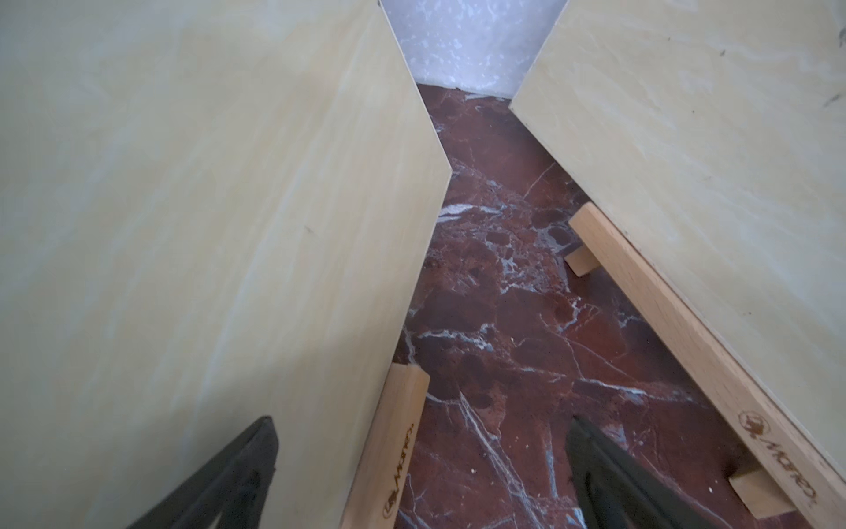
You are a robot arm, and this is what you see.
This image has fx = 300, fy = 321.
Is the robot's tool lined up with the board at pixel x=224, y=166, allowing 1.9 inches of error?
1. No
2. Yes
1. No
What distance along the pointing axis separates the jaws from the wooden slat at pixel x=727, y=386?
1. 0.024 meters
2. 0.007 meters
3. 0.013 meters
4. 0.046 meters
4. 0.046 meters
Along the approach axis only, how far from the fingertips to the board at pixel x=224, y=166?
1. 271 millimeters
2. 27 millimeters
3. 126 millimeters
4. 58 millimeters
2. 27 millimeters
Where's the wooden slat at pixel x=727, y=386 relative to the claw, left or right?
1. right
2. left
1. right
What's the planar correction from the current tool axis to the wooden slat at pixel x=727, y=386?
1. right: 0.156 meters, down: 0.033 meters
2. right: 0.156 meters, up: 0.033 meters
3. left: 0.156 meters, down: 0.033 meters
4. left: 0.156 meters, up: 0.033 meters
1. right: 0.156 meters, down: 0.033 meters
